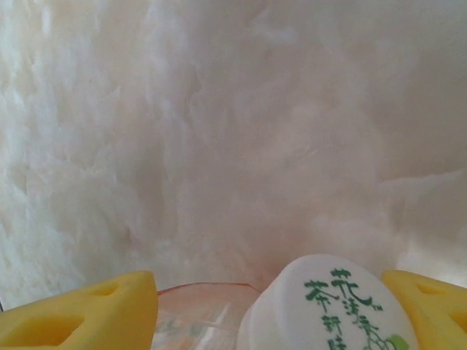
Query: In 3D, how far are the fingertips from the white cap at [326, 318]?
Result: Approximately 2.3 cm.
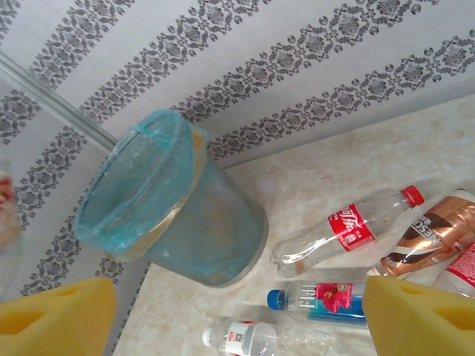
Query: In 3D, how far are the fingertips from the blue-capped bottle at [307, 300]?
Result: Approximately 34.8 cm.
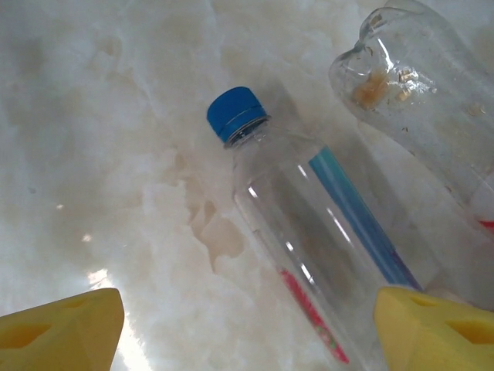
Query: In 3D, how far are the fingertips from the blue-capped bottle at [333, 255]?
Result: Approximately 6.4 cm.
